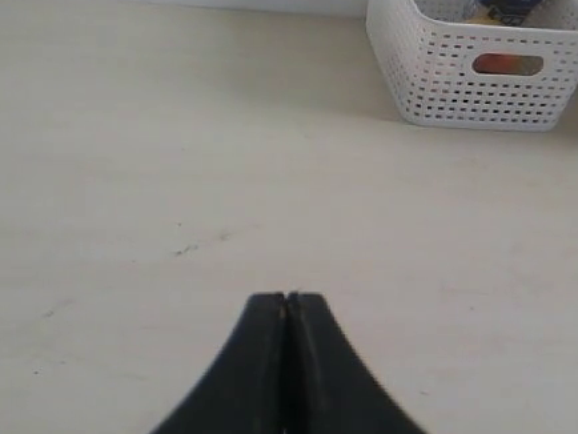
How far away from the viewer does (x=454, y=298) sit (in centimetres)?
37.0

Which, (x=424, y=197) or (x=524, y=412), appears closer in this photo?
(x=524, y=412)

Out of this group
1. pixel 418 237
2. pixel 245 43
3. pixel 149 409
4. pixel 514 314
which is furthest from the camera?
pixel 245 43

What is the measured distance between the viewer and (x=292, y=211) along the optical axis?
0.415m

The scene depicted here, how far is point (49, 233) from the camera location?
377 mm

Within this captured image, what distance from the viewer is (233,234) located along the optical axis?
1.285 feet

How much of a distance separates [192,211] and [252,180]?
51 millimetres

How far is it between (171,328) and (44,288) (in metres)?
0.071

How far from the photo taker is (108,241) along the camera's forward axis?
37.7 centimetres

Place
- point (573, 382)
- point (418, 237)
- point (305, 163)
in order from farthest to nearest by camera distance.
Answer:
point (305, 163), point (418, 237), point (573, 382)

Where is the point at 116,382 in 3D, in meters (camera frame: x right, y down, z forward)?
(-0.079, 0.075, 0.308)

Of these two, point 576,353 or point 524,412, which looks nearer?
point 524,412

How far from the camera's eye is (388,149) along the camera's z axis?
48.0 centimetres

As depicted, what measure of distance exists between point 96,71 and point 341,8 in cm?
26.6

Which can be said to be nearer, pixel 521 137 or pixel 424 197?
pixel 424 197

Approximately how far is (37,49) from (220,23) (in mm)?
171

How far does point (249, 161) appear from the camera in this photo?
1.482 ft

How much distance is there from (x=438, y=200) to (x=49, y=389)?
0.865ft

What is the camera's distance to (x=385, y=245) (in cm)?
39.9

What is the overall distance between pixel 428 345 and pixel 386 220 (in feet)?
0.323

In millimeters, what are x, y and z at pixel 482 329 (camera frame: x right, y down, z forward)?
(103, 59, 355)

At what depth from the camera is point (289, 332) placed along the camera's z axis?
0.100 meters

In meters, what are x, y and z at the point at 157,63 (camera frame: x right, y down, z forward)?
(-0.111, -0.130, 0.548)
